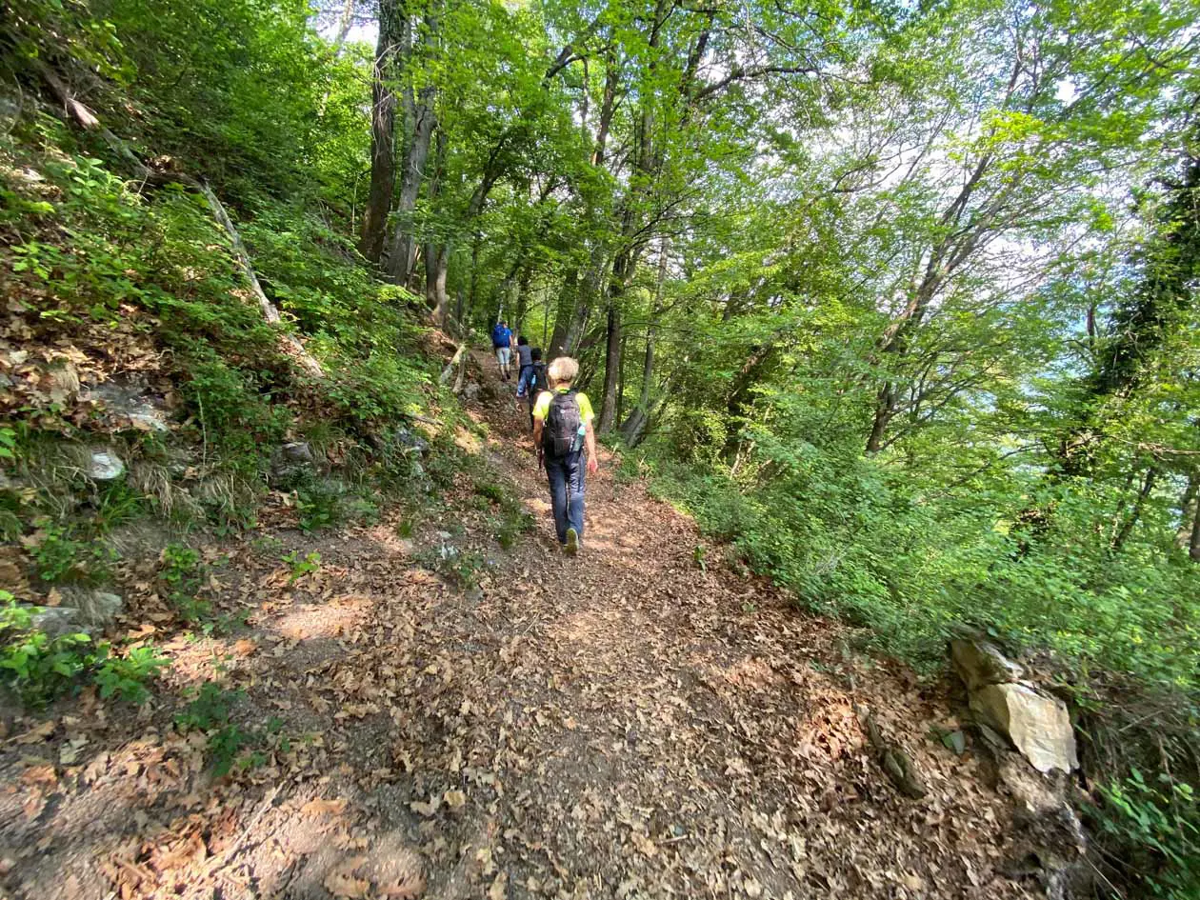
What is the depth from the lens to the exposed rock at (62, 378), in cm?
291.6
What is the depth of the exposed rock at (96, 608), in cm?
240.4
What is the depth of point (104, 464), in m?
2.90
